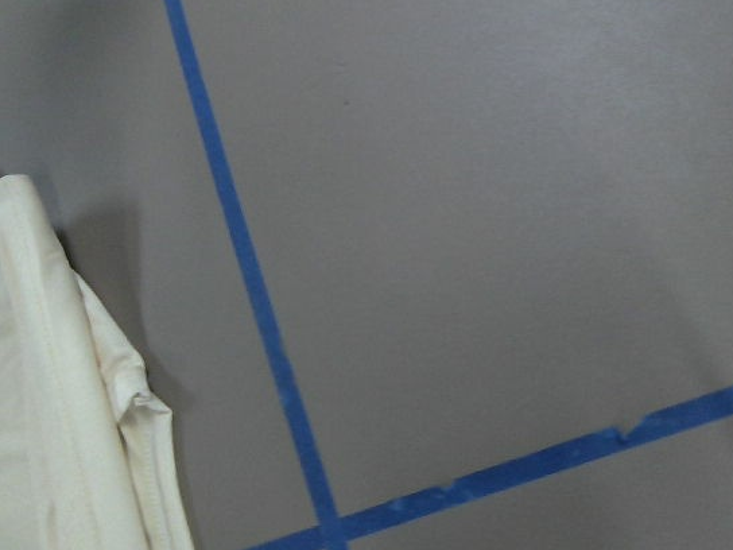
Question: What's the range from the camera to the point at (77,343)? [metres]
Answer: 0.297

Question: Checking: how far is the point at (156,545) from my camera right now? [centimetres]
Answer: 27.8

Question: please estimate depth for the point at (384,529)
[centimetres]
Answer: 25.4

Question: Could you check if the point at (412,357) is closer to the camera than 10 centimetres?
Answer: nope

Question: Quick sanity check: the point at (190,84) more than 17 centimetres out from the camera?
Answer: yep

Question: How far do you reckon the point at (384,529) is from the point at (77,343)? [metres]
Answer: 0.165

